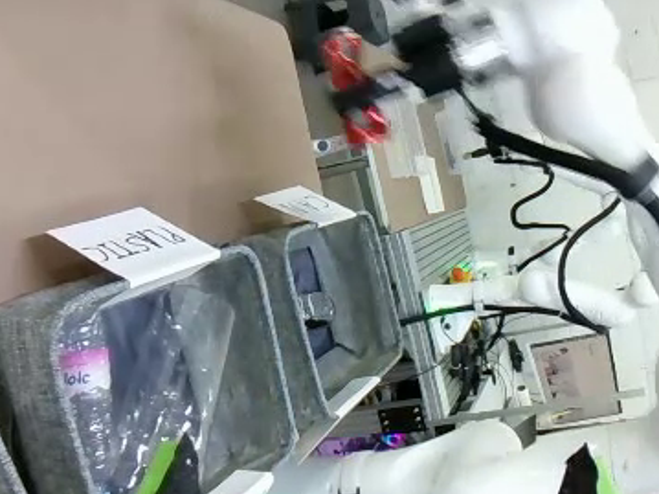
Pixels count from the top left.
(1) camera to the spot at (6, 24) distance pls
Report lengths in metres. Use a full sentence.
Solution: Along the camera's viewing axis, the spot at (6, 24) is 0.52 metres out.
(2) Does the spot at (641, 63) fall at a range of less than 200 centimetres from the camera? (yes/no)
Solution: no
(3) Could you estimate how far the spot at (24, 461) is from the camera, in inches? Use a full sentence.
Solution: The z-distance from the camera to the spot at (24, 461) is 16 inches.
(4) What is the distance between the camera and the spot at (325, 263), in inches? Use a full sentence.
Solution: The spot at (325, 263) lies at roughly 36 inches from the camera.
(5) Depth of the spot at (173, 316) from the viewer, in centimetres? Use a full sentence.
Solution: The camera is separated from the spot at (173, 316) by 64 centimetres.
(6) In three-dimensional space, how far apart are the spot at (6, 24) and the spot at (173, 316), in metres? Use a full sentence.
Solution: A straight line from the spot at (6, 24) to the spot at (173, 316) would be 0.32 metres long.
